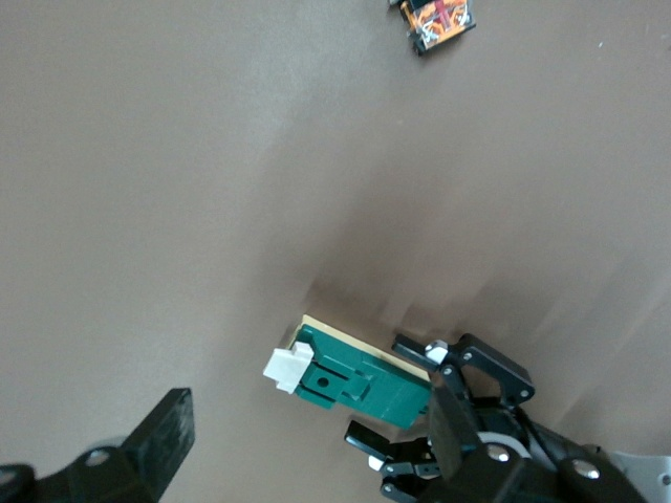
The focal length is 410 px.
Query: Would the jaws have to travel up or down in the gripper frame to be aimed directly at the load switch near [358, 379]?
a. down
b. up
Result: a
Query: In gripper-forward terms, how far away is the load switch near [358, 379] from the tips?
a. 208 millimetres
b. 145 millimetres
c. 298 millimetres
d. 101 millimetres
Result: b
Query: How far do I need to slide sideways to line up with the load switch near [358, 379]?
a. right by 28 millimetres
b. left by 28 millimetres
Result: a
